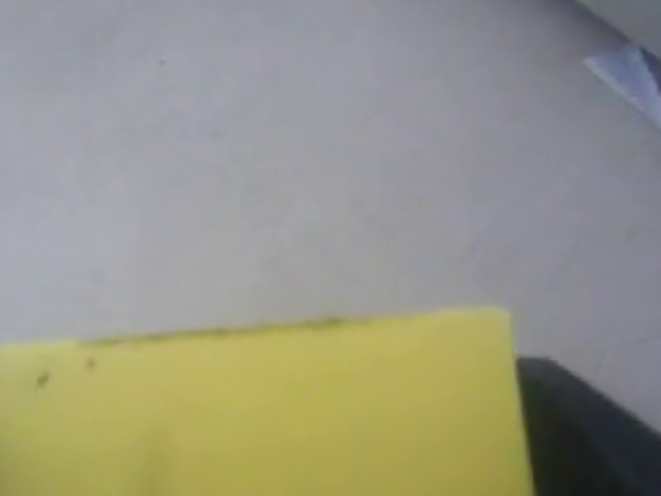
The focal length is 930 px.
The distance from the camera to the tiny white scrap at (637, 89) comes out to 7 inches.
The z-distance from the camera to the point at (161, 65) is 7 inches.
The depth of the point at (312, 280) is 6 inches.
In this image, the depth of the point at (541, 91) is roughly 7 inches.
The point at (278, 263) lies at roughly 6 inches from the camera.
